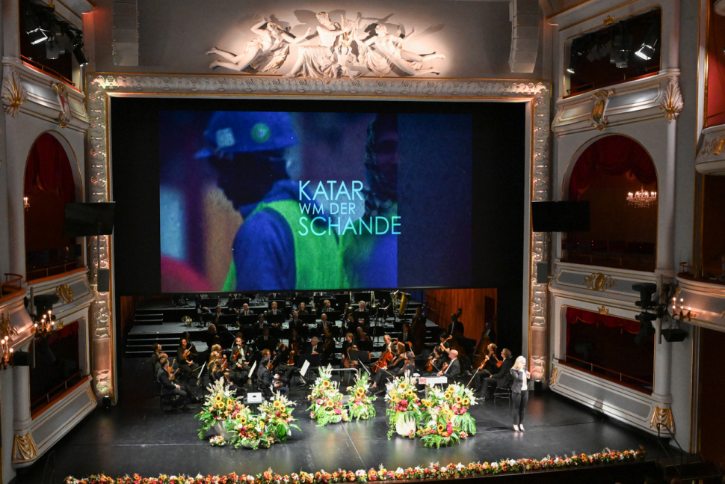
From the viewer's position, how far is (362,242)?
13.1 metres

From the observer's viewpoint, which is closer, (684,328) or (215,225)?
(684,328)

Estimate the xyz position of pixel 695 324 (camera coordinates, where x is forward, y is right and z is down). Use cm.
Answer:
(988, 538, 134)

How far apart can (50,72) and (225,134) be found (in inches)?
138

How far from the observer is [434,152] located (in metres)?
13.4

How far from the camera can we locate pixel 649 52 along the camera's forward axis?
35.9 feet

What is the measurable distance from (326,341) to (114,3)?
323 inches

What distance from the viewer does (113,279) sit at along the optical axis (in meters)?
12.1

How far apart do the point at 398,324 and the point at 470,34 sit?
7885mm

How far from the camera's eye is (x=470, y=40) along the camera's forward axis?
42.9 feet

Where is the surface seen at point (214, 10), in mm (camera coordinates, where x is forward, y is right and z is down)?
(12079, -3084, -4809)

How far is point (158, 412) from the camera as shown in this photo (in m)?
11.3

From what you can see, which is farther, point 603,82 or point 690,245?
point 603,82

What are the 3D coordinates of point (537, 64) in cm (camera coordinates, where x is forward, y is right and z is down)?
(1346, 389, -397)

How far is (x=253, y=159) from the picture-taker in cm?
1258

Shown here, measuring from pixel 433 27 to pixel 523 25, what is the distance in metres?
1.88

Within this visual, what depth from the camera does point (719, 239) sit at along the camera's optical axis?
10226 mm

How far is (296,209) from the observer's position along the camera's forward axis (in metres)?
12.8

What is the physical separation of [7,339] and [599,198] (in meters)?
12.7

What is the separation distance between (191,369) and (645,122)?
983 centimetres
